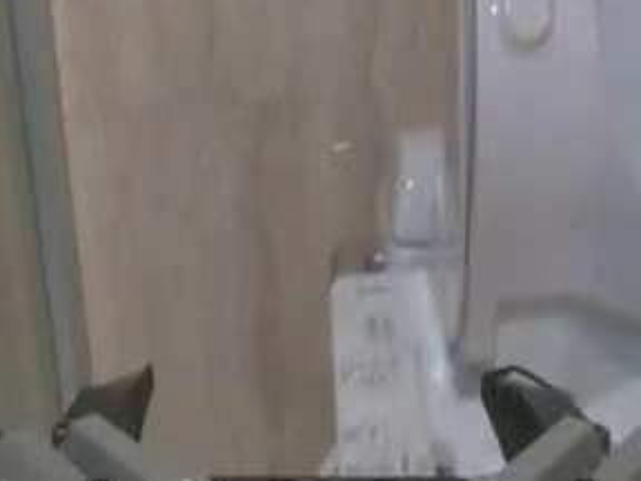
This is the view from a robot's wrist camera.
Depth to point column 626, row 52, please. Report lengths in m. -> 0.547
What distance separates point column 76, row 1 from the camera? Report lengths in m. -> 0.775
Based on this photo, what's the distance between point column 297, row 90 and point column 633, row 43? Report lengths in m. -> 0.363
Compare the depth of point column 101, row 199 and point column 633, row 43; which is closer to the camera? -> point column 633, row 43
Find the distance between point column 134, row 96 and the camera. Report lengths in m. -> 0.796
